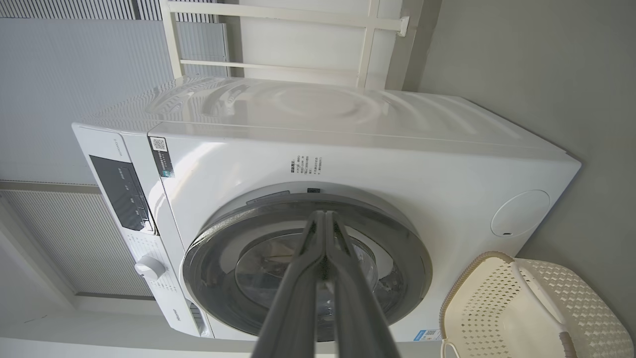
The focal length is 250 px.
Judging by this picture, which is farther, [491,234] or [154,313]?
[154,313]

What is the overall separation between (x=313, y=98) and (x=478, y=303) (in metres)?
0.545

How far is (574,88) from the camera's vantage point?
1.270 feet

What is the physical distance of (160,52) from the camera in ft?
3.050

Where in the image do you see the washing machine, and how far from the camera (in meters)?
[349,159], 0.347 meters

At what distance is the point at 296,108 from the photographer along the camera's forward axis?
1.485 ft

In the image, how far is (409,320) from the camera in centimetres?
58.0

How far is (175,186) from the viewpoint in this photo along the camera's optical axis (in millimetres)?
370

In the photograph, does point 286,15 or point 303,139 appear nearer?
point 303,139

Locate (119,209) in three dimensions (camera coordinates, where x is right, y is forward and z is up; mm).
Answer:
(-343, 401, -55)

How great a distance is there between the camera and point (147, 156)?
344 millimetres

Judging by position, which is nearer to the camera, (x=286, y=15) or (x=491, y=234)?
(x=491, y=234)

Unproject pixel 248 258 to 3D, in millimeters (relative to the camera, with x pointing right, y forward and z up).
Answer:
(-128, 435, -146)

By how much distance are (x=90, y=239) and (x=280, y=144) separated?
1662 mm

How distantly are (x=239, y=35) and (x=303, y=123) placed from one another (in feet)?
2.557

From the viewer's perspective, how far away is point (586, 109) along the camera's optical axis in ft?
1.205

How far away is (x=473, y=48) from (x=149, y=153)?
2.649 ft

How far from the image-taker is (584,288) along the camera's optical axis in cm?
33.2
